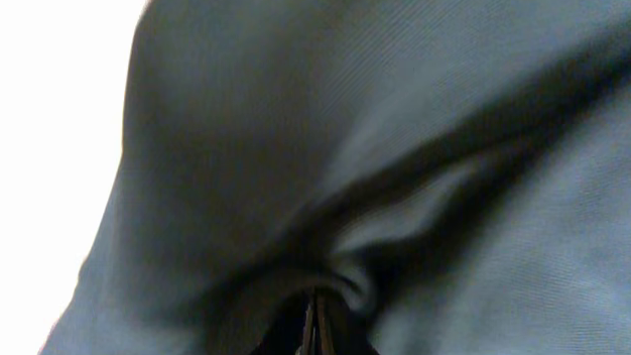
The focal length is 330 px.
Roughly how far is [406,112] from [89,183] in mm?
100

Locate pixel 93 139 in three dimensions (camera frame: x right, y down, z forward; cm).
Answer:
(-6.4, -1.1, 9.4)

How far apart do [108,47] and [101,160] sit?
0.107ft

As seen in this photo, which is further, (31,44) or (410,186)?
(410,186)

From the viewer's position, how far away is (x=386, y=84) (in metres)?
0.097

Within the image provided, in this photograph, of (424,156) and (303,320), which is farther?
(424,156)

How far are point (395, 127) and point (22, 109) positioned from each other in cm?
10.7

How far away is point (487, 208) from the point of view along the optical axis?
0.379ft

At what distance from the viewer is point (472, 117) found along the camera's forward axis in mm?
104

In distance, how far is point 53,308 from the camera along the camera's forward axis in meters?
0.117

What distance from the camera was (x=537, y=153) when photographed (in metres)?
0.110

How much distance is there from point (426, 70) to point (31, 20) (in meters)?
0.105

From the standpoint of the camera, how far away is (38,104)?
0.291 ft

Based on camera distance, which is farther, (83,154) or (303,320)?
(83,154)

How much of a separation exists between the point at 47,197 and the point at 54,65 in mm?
41

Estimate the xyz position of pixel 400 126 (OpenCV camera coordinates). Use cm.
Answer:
(2.7, -1.6, 10.3)

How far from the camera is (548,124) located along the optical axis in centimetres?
10.9

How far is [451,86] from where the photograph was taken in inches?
3.92

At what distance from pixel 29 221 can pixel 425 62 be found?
0.133 meters

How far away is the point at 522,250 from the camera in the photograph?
11.8cm

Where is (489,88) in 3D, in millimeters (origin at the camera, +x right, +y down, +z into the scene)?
(54, -28, 101)
